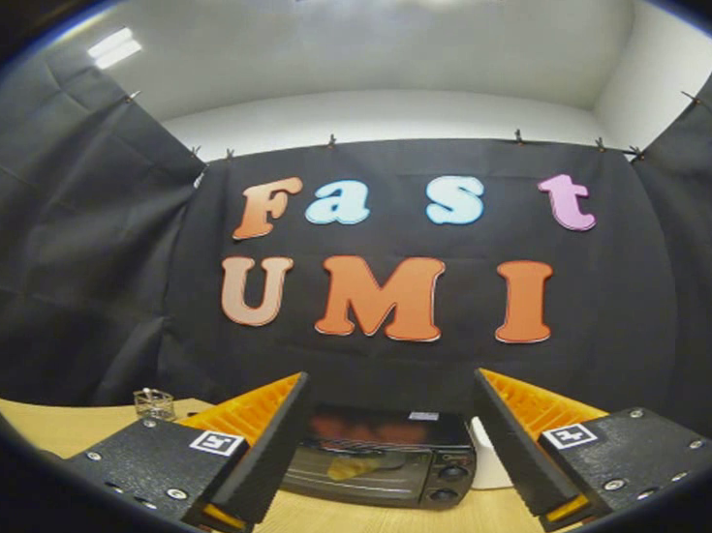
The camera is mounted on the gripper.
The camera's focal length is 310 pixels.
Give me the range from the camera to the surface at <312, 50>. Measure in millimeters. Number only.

1491

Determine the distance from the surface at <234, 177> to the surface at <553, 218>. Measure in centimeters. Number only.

114.3

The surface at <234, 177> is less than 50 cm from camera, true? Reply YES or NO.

NO.

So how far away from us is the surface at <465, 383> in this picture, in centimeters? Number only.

69.4

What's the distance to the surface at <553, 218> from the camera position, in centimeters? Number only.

76.7

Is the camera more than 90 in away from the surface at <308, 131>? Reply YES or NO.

NO.

